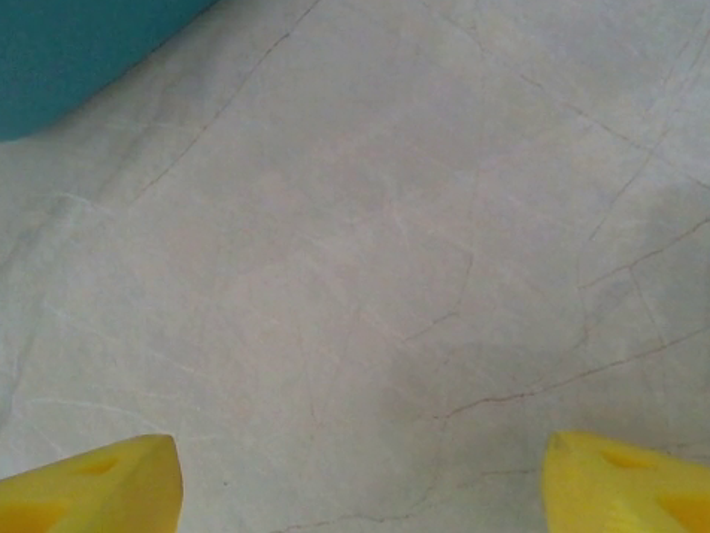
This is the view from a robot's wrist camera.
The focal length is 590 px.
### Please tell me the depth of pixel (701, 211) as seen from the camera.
approximately 89 mm

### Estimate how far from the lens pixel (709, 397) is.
approximately 90 mm

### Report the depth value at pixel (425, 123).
approximately 112 mm

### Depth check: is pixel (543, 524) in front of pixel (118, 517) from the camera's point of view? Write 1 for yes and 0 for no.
0

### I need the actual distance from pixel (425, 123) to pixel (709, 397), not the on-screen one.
approximately 66 mm

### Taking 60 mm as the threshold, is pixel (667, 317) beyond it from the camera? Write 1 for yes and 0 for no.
1

